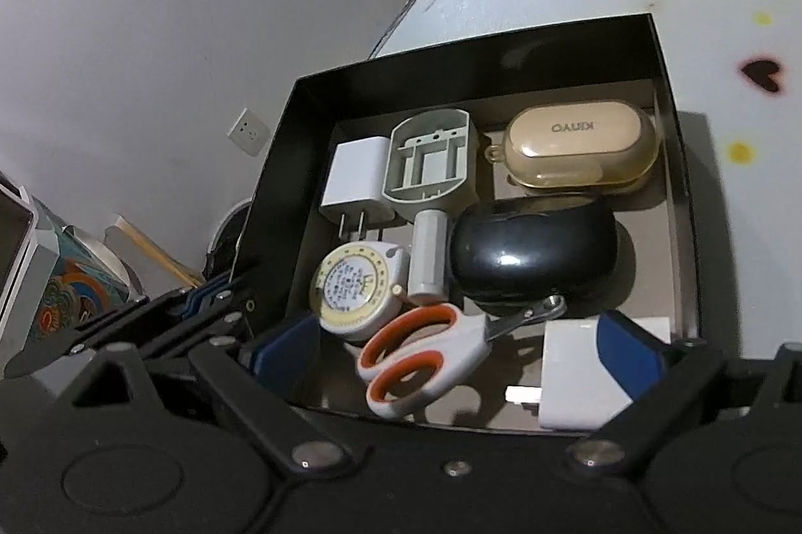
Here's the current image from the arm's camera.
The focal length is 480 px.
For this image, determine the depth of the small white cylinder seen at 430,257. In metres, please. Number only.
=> 0.225
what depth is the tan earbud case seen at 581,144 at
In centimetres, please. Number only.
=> 20.6
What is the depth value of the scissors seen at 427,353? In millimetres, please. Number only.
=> 189
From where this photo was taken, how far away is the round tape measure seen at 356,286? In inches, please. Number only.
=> 9.2
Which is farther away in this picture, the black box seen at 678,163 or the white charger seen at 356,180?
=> white charger
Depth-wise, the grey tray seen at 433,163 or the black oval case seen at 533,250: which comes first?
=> black oval case
